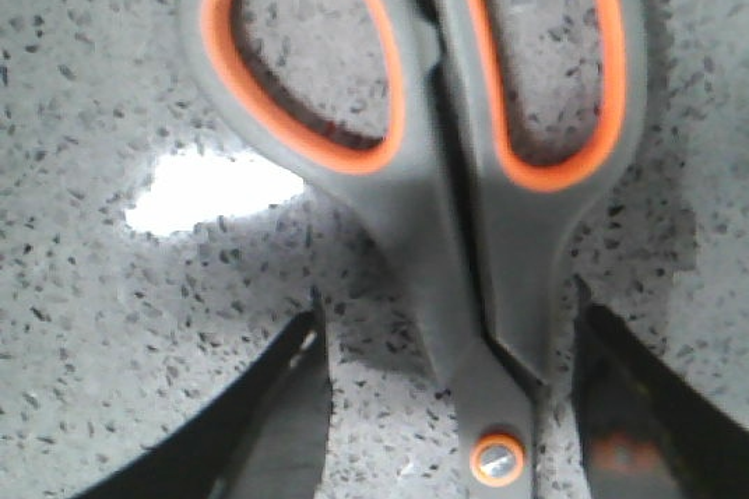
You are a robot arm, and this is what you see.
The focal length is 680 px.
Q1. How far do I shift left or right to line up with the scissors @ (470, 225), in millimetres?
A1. Roughly 3 mm to the right for the scissors @ (470, 225).

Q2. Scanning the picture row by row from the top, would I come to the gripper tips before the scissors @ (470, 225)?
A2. No.

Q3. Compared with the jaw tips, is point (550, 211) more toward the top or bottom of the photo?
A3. Point (550, 211) is closer to the top edge than the jaw tips.

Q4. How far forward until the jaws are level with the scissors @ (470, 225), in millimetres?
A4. 13 mm from the fingertips.

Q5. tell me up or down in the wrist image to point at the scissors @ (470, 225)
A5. Needs to go up.

